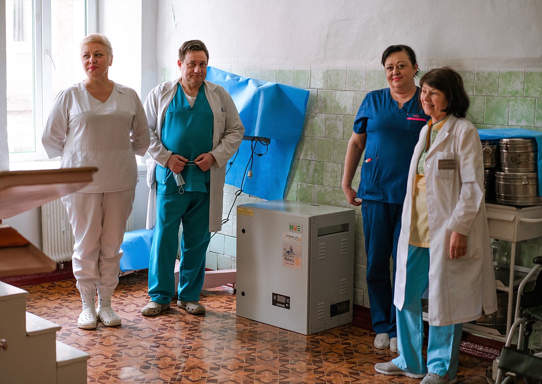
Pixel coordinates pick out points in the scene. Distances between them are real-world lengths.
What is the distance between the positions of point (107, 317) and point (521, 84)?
2.77 metres

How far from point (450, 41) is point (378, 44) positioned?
1.57 ft

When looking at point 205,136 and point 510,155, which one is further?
point 205,136

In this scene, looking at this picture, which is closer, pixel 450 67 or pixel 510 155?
pixel 510 155

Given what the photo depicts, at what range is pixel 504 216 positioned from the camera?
2.91 meters

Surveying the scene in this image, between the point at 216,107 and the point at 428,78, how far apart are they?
5.09 feet

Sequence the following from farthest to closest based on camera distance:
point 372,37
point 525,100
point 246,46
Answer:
point 246,46
point 372,37
point 525,100

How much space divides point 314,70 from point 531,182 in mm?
1750

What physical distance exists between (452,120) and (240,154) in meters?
2.03

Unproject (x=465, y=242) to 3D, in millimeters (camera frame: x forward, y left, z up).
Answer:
(2729, -871, -227)

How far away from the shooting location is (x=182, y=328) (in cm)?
379

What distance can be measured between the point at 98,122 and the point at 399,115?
172 centimetres

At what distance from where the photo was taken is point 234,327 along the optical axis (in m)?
3.84

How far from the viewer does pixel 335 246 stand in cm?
381

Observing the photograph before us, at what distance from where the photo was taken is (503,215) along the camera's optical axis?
292cm

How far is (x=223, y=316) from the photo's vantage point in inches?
159

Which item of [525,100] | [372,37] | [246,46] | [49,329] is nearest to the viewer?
[49,329]

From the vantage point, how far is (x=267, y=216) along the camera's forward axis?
385 centimetres

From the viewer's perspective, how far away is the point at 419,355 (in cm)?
305

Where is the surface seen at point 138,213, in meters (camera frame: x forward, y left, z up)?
(5.37, 1.17, -0.19)

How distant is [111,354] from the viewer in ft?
10.9

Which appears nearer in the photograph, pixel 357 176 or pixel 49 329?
pixel 49 329

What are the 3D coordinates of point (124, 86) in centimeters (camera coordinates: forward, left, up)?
(377, 91, 65)
